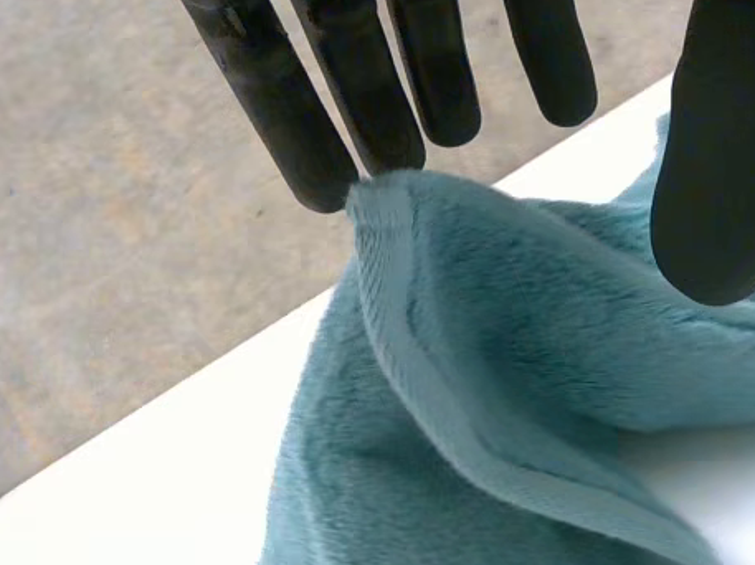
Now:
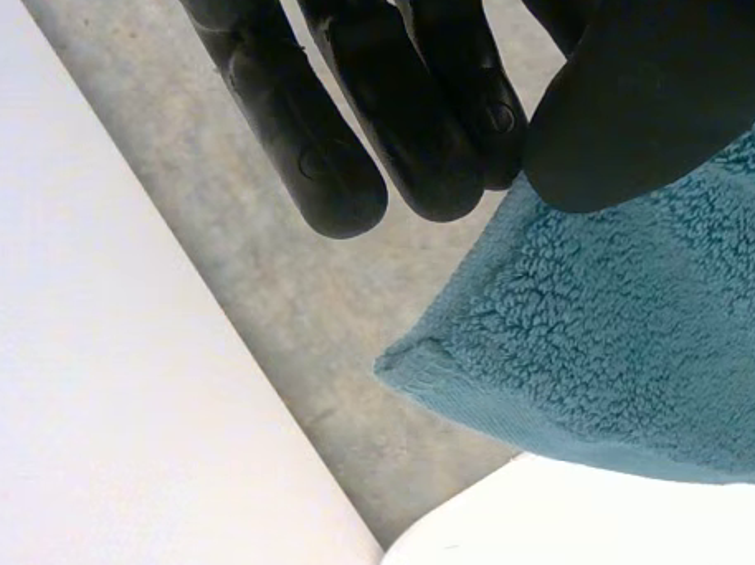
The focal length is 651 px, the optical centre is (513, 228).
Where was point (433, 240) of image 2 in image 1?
[20, 184]
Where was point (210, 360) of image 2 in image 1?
out of view
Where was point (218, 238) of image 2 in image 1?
out of view
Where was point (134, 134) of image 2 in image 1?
out of view
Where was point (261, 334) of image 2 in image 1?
out of view
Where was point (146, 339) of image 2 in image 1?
out of view
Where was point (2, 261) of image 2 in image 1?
out of view
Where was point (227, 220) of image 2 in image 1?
out of view
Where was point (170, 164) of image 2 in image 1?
out of view
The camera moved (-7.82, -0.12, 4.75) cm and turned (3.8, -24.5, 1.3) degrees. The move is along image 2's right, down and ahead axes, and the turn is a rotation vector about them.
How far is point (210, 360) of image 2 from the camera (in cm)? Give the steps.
Match in image 1: out of view, so can't triangulate
Depth by eye ≈ 54.6 cm
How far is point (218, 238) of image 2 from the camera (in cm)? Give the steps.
Match in image 1: out of view, so can't triangulate
Depth by eye ≈ 62.0 cm
